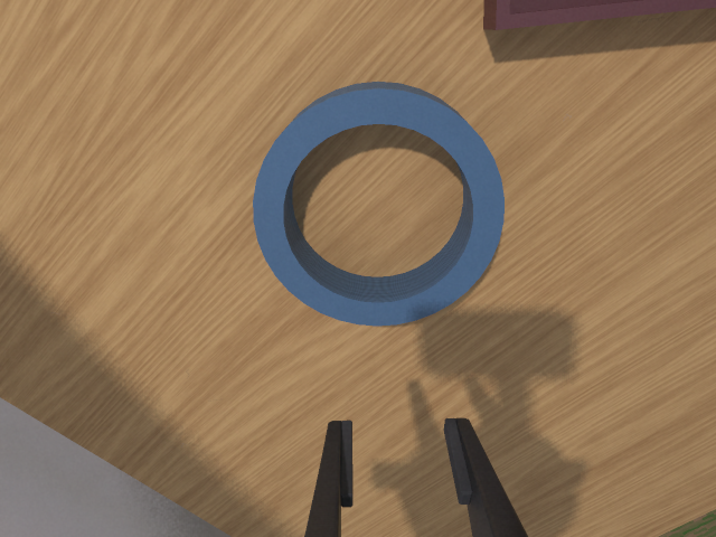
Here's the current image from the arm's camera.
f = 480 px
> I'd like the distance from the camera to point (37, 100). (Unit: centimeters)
20.0 cm.
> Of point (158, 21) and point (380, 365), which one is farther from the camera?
Point (380, 365).
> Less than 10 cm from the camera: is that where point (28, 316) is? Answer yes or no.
No.
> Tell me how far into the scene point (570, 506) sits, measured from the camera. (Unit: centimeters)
30.1 cm.
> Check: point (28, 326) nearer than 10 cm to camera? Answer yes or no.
No.
